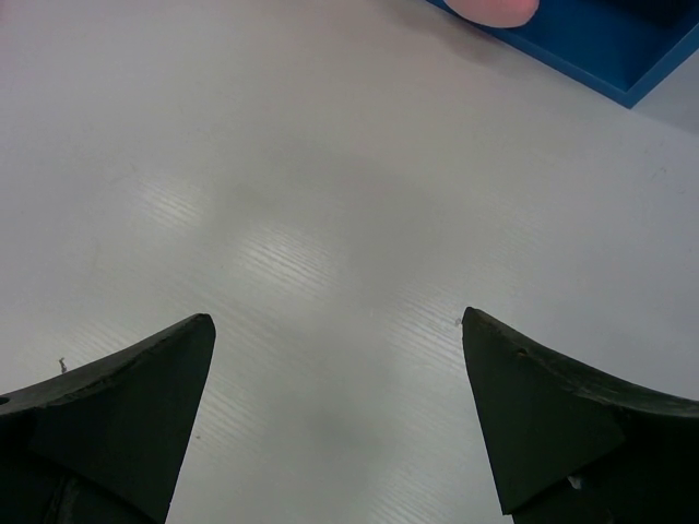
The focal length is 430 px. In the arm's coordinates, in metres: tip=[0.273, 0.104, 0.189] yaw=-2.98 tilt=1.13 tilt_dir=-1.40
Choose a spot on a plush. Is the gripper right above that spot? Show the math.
Plush: at (510, 15)
Where the gripper would land: (354, 350)
Error right in the picture ≈ 0.115 m
Error up in the picture ≈ 0.220 m
Picture right, in the arm's axes = (cos(yaw), sin(yaw)) = (cos(-2.98), sin(-2.98)) = (-0.987, -0.161)
Picture up, in the arm's axes = (-sin(yaw), cos(yaw)) = (0.161, -0.987)
Move = error right × picture right + error up × picture up = 0.115 × (-0.987, -0.161) + 0.220 × (0.161, -0.987) = (-0.078, -0.236) m
New position = tip + move = (0.273, 0.104) + (-0.078, -0.236) = (0.195, -0.132) m
Length of the move = √((-0.078)² + (-0.236)²) = 0.249 m
Lined up (within 0.02 m)? 0.249 ≥ 0.02, so no
